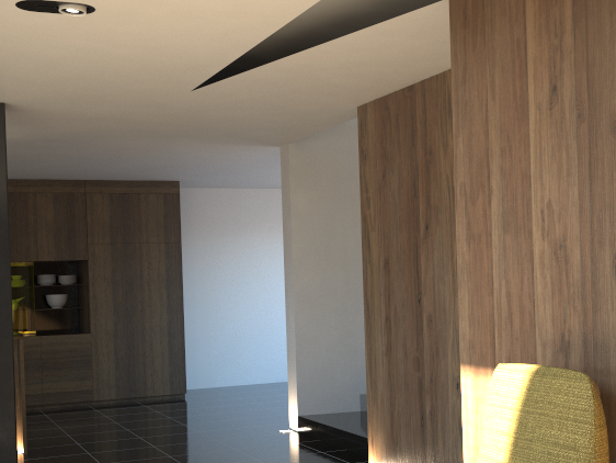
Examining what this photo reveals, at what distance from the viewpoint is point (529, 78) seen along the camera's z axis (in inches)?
152

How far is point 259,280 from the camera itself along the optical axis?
13443mm

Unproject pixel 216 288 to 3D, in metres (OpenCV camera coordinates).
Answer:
(-1.24, 0.77, 13.21)

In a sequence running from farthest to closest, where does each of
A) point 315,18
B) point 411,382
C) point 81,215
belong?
point 81,215, point 411,382, point 315,18

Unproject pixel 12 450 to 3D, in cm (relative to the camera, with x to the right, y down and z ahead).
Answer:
(-200, 148, 661)

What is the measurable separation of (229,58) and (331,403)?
14.5 ft

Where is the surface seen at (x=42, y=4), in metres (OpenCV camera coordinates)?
(-1.18, -1.00, 4.44)

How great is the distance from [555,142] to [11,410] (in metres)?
4.44

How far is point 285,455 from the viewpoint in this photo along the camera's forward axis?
783 centimetres

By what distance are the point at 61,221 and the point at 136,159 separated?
210cm

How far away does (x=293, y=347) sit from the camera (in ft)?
29.9

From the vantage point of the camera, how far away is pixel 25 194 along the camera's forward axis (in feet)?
37.7

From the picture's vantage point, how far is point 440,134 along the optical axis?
20.1 feet

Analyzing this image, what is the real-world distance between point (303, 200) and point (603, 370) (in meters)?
5.87

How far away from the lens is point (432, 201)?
245 inches

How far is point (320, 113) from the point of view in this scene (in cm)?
751

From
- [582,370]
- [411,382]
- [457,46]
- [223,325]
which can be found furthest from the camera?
[223,325]

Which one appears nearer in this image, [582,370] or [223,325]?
[582,370]

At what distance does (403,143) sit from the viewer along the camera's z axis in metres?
6.57

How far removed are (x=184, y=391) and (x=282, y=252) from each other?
2.56 m

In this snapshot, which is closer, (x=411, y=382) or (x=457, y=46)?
(x=457, y=46)

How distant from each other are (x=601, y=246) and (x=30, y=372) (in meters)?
9.16

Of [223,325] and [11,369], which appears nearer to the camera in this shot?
[11,369]
